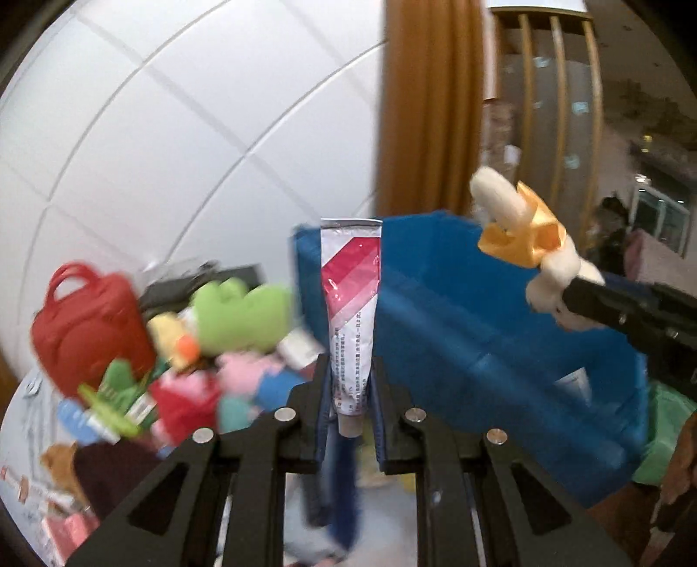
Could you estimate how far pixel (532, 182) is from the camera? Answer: 1141 millimeters
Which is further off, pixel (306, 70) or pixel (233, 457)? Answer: pixel (306, 70)
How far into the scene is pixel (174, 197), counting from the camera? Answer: 571 millimeters
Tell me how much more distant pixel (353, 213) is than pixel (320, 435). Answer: 861 millimeters
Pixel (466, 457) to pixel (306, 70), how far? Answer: 903 millimeters
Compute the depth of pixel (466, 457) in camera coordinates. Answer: 62 millimeters
